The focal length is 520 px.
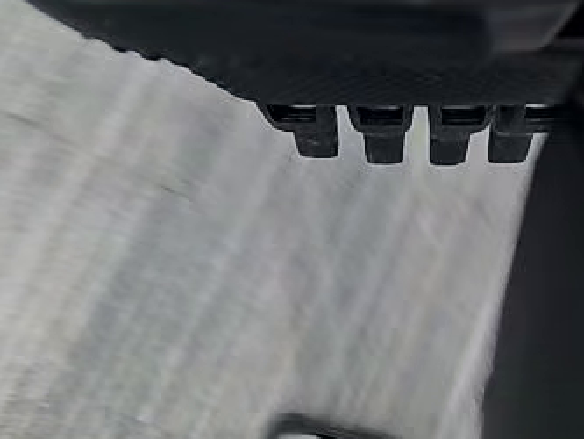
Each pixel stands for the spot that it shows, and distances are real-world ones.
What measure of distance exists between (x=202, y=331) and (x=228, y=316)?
0.031 m

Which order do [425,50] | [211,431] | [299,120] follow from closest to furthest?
[425,50]
[299,120]
[211,431]

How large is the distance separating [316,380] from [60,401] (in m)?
0.254

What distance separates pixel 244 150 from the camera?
63.7 centimetres

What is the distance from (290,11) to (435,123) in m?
0.064

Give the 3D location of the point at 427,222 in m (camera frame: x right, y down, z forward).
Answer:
(0.168, 0.003, 0.636)

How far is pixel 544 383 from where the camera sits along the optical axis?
5.8 cm

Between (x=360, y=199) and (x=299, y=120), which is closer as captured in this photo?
(x=299, y=120)

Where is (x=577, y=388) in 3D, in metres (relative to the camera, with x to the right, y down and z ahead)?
(0.032, 0.019, 0.054)

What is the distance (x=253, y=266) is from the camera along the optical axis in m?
0.617

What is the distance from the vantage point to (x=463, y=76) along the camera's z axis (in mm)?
58

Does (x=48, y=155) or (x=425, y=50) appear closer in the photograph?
(x=425, y=50)

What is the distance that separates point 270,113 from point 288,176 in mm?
530

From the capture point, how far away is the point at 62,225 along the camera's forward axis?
607mm

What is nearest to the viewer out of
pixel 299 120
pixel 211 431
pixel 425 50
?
pixel 425 50

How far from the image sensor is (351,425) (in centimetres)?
59.1

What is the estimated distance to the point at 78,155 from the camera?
2.033ft

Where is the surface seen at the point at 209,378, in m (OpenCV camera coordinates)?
(-0.086, 0.173, 0.595)

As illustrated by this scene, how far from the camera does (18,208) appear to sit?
0.605 m

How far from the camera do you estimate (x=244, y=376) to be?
0.597 m

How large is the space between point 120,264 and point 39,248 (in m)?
0.075

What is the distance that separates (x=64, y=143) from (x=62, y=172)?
3.2 cm
